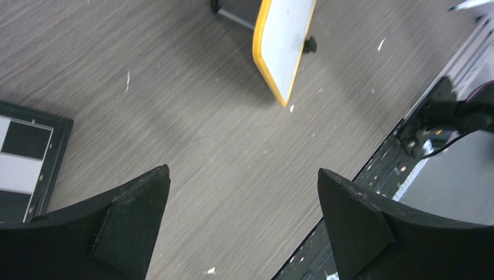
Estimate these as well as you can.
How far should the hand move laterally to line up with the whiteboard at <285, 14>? Looks like 3.8 centimetres right.
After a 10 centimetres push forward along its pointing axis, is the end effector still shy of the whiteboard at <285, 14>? yes
